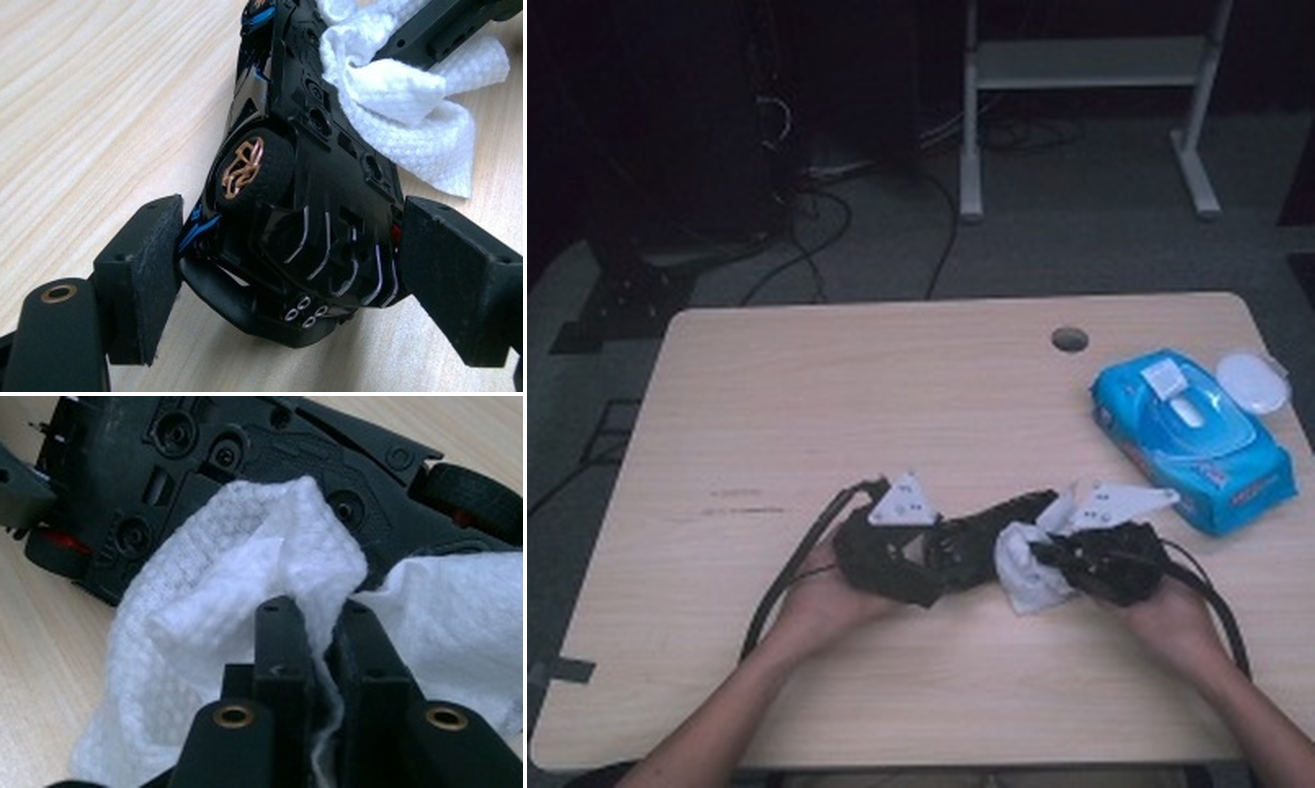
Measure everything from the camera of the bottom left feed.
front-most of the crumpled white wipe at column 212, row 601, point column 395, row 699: Point column 395, row 699
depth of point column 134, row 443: 5 inches
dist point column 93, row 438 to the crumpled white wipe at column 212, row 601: 3 inches
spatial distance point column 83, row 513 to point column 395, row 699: 4 inches
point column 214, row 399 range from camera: 5 inches
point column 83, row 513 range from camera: 6 inches
